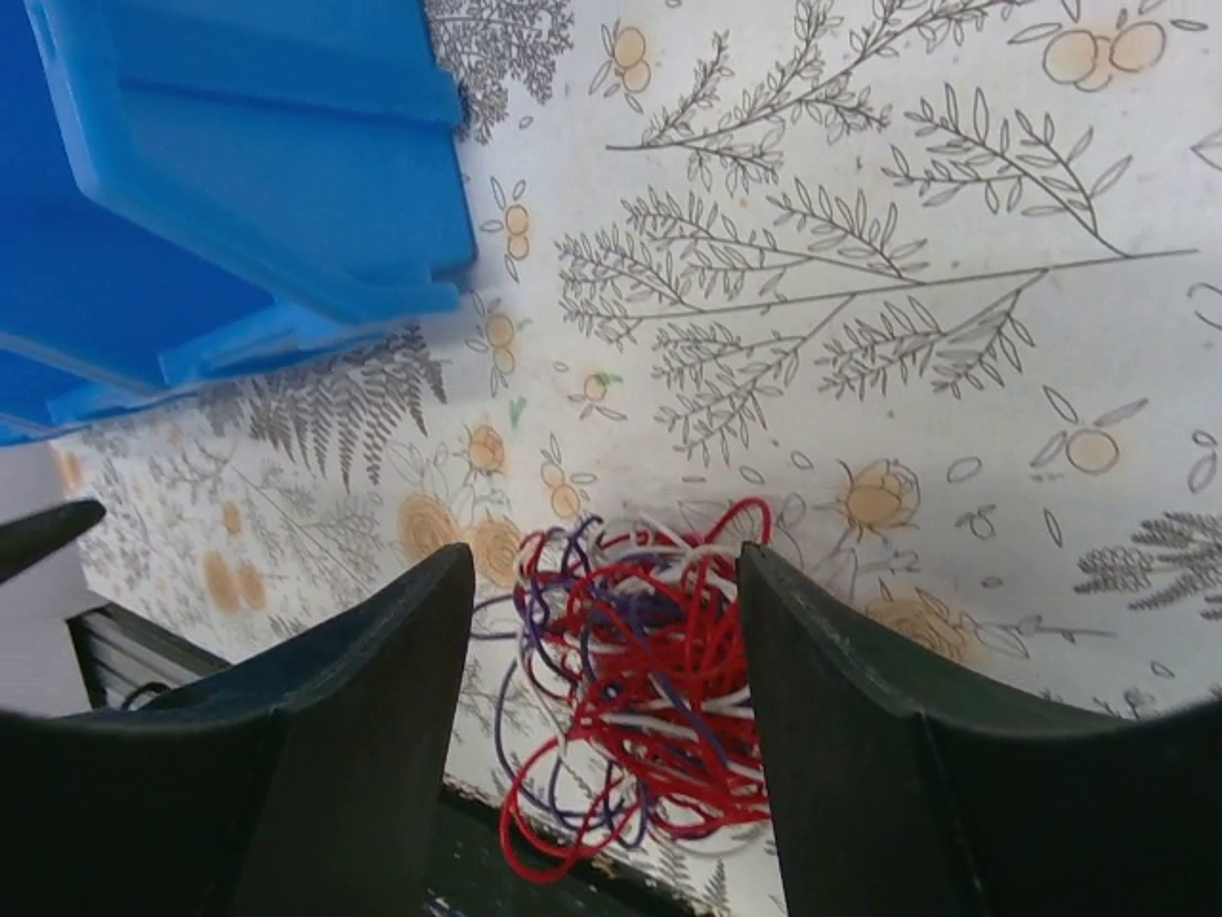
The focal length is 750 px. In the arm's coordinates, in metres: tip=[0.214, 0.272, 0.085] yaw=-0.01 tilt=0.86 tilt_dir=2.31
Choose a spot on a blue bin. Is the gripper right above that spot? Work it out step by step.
Blue bin: pixel (260, 144)
Going straight down, the gripper lands at: (770, 481)
Error right in the picture ~ -0.107 m
Error up in the picture ~ 0.085 m
Picture right, in the arm's axes = (cos(yaw), sin(yaw)) = (cos(-0.01), sin(-0.01)) = (1.000, -0.010)
Picture up, in the arm's axes = (-sin(yaw), cos(yaw)) = (0.010, 1.000)
Move = error right * picture right + error up * picture up = -0.107 * (1.000, -0.010) + 0.085 * (0.010, 1.000) = (-0.106, 0.086) m
Goal = tip + move = (0.214, 0.272) + (-0.106, 0.086) = (0.108, 0.358) m
Length of the move = sqrt((-0.106)**2 + 0.086**2) = 0.136 m
Lined up (within 0.02 m)? 0.136 >= 0.02, so no
